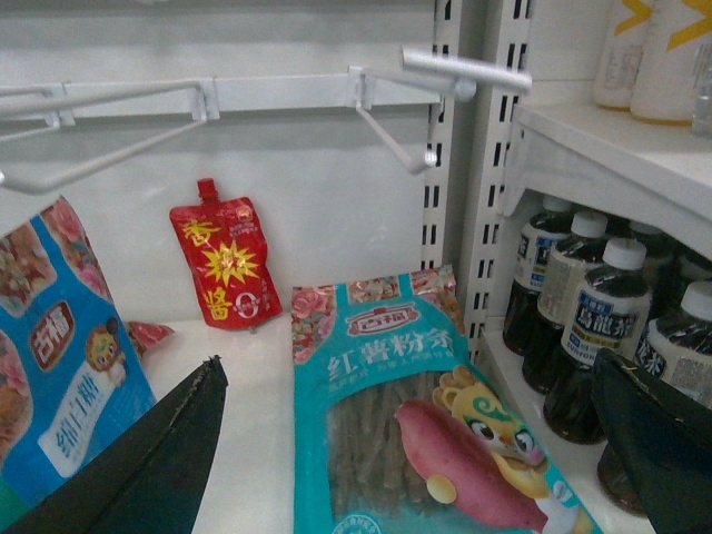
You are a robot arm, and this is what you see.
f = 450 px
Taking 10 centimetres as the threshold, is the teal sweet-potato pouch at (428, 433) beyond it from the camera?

Yes.

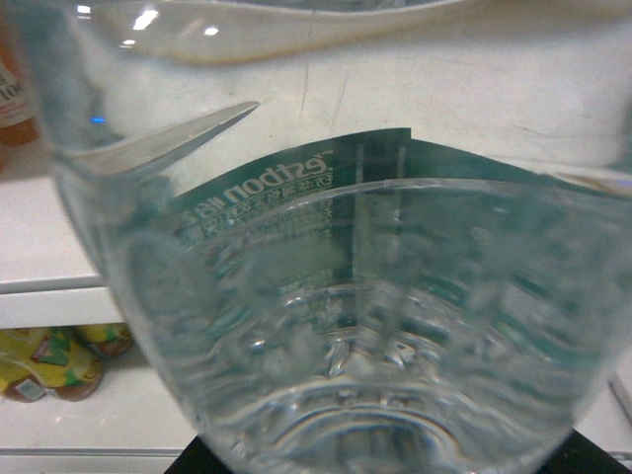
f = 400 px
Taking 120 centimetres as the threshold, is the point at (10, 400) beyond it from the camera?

No.

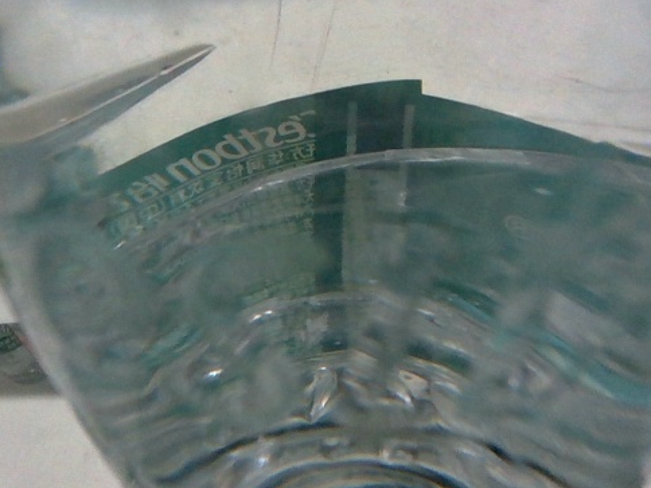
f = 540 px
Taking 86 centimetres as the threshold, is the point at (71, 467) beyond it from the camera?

No.

